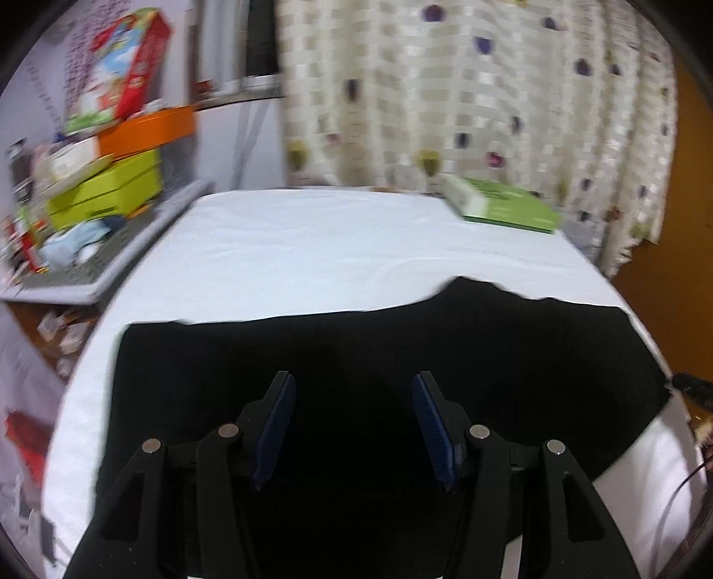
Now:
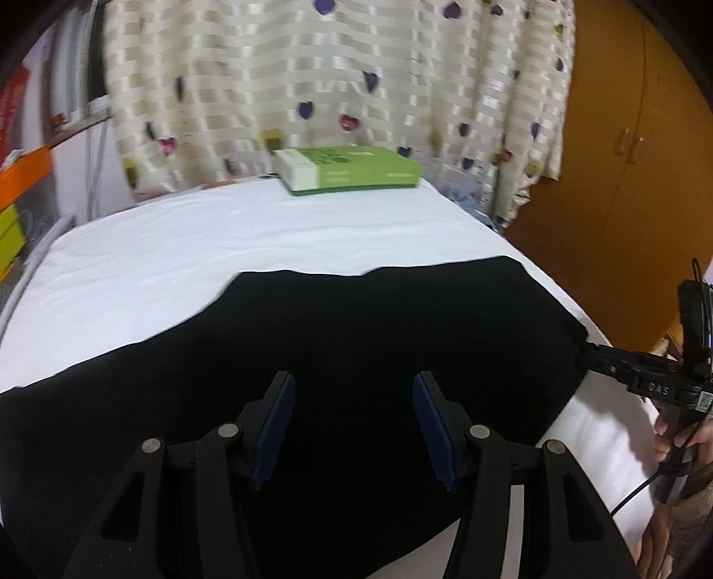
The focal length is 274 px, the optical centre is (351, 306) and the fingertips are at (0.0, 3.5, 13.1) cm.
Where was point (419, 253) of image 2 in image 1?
[567, 291]
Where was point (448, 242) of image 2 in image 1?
[584, 287]
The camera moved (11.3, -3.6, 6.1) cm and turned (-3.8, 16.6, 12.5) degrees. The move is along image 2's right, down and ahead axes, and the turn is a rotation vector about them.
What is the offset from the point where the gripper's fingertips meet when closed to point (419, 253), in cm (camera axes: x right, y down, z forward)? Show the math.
Match in image 1: (567, 291)
Lens distortion: too large to triangulate
Estimated depth ≈ 30.5 cm
Right of the camera ≈ 7.8 cm
Down from the camera ≈ -6.2 cm
From the fingertips = (right, down, depth) - fingertips = (7.8, -6.2, 30.5) - (0.0, 3.5, 13.1) = (7.8, -9.7, 17.4) cm
Would the fingertips close on that exact spot? no
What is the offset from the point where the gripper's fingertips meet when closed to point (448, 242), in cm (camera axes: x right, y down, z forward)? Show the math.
Match in image 1: (584, 287)
Lens distortion: too large to triangulate
Estimated depth ≈ 33.3 cm
Right of the camera ≈ 12.7 cm
Down from the camera ≈ -8.3 cm
From the fingertips = (right, down, depth) - fingertips = (12.7, -8.3, 33.3) - (0.0, 3.5, 13.1) = (12.7, -11.8, 20.2) cm
Would the fingertips close on that exact spot? no
